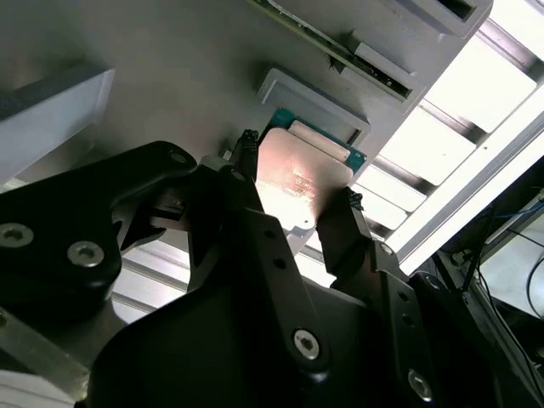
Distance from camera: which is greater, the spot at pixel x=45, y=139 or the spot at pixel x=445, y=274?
Of the two, the spot at pixel x=45, y=139 and the spot at pixel x=445, y=274, the farther is the spot at pixel x=445, y=274.
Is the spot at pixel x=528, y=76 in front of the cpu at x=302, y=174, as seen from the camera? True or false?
false
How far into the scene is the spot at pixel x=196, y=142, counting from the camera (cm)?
The camera's distance to the spot at pixel x=196, y=142 comes out to 18.7 centimeters.
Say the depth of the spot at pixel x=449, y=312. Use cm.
The camera depth at the spot at pixel x=449, y=312 is 9.6 centimeters.
